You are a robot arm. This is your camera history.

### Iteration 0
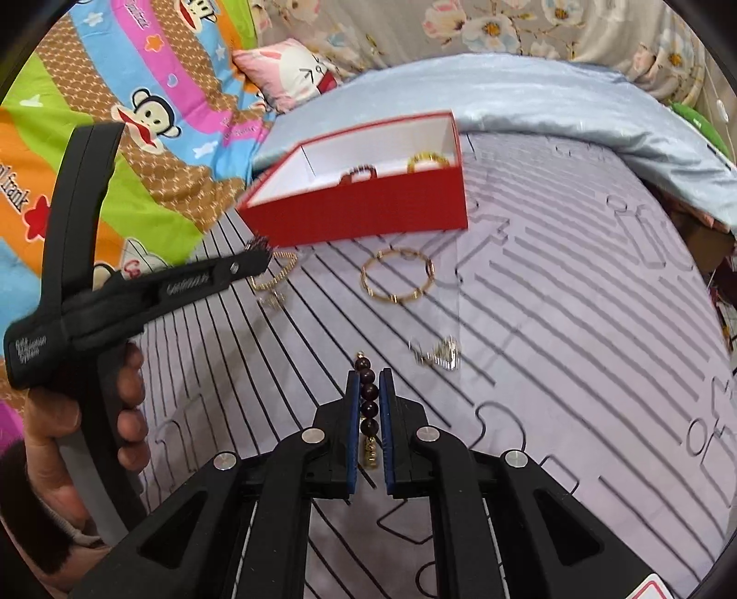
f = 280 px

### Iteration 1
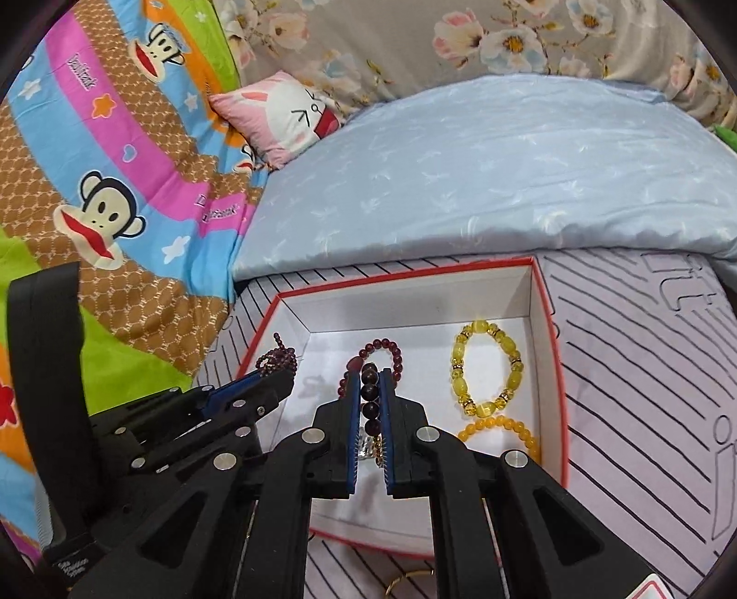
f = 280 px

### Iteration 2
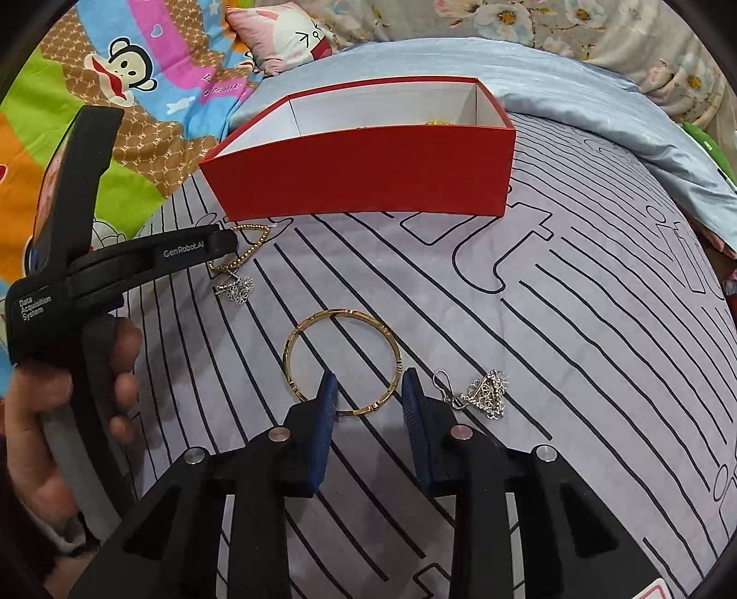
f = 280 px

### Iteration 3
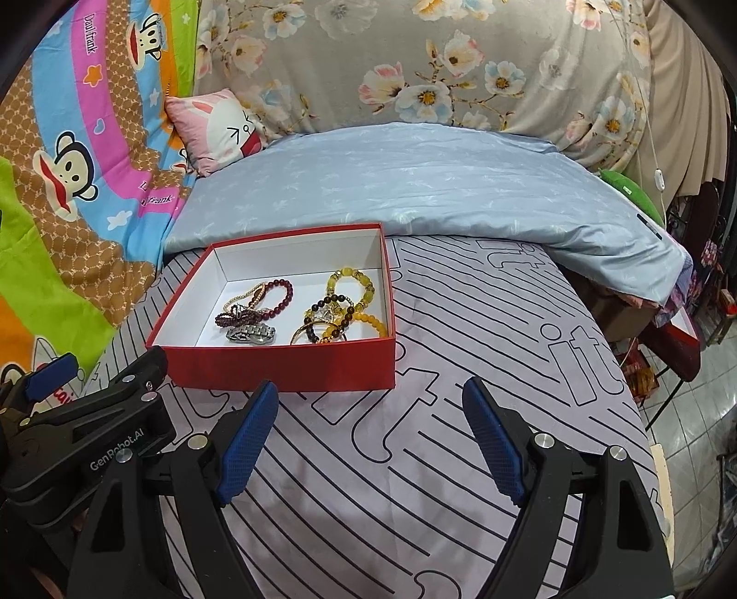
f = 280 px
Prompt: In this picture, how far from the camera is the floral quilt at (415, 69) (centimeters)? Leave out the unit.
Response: 75.8

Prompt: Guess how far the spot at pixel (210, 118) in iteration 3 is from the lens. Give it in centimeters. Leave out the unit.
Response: 68.6

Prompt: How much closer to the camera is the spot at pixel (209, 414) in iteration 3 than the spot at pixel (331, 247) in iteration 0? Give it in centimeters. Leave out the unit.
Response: 5.8

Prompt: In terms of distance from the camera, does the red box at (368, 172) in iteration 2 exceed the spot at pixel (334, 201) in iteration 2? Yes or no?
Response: No.

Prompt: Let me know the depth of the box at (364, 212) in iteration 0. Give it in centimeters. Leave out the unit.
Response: 24.5

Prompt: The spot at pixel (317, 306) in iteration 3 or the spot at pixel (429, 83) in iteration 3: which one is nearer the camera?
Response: spot at pixel (317, 306) in iteration 3

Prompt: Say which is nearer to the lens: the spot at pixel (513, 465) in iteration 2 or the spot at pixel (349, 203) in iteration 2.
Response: spot at pixel (513, 465) in iteration 2

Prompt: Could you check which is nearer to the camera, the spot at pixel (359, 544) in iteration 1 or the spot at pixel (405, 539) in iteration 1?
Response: spot at pixel (359, 544) in iteration 1

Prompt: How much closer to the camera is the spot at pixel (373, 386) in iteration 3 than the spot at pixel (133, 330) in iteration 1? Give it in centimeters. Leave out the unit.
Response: 9.4

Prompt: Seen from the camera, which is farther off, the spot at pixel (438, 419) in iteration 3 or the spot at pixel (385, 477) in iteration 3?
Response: spot at pixel (438, 419) in iteration 3

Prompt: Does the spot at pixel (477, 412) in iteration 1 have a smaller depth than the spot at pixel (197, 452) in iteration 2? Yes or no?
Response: No.

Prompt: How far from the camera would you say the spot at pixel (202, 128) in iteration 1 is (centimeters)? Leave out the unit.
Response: 56.3

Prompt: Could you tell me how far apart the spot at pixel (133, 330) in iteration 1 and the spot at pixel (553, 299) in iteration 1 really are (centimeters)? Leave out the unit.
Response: 54.1

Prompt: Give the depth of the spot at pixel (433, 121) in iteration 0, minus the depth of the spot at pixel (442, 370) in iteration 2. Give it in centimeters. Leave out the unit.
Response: 18.0

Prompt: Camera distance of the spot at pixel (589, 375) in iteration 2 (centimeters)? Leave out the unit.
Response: 10.8

